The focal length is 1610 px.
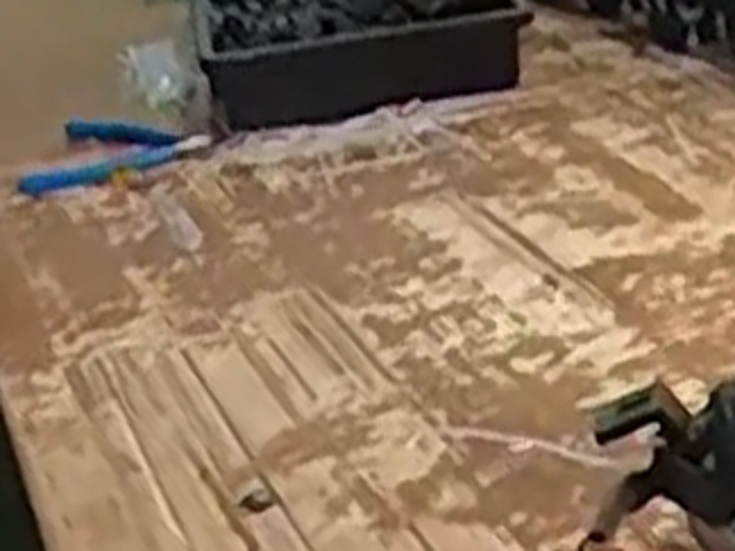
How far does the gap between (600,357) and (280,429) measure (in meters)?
0.163

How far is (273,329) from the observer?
2.890 feet

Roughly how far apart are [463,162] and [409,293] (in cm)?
20.6

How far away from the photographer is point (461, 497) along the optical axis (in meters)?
0.694

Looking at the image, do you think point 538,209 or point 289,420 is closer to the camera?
point 289,420

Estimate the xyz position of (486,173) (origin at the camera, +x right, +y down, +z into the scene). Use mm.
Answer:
(77, -66, 1042)

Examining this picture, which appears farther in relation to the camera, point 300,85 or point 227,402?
point 300,85

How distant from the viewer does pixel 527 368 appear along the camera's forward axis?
79.7 cm

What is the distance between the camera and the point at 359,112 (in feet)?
3.828

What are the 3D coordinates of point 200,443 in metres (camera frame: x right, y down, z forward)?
(-0.078, 0.079, 0.762)

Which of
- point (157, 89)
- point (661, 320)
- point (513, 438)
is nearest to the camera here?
point (513, 438)

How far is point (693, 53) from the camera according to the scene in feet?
3.983

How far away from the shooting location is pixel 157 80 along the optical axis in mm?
1320

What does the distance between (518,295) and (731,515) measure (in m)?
0.285

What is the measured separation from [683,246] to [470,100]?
30.9 centimetres

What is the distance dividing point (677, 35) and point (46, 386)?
618 millimetres

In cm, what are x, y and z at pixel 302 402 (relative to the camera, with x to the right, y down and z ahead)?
(-3.1, 6.2, 78.9)

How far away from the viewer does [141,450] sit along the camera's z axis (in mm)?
765

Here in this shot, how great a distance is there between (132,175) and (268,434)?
38.0 cm

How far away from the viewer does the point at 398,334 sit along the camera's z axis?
0.841m

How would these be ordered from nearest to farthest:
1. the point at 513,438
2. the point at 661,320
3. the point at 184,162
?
the point at 513,438
the point at 661,320
the point at 184,162

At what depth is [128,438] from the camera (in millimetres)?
774

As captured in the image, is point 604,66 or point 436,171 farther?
point 604,66
